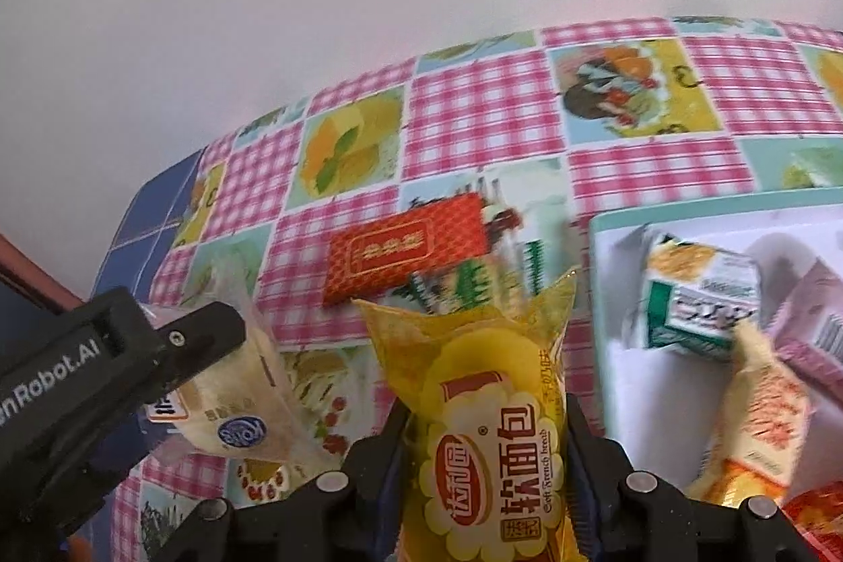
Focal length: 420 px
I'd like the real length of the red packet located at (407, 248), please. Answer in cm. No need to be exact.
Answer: 11 cm.
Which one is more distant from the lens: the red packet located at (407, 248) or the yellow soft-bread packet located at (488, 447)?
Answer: The red packet.
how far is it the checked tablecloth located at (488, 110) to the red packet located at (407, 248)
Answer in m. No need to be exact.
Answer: 0.14 m.
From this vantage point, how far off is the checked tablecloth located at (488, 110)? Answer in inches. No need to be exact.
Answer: 12 in.
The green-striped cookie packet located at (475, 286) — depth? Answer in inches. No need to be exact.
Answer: 9 in.
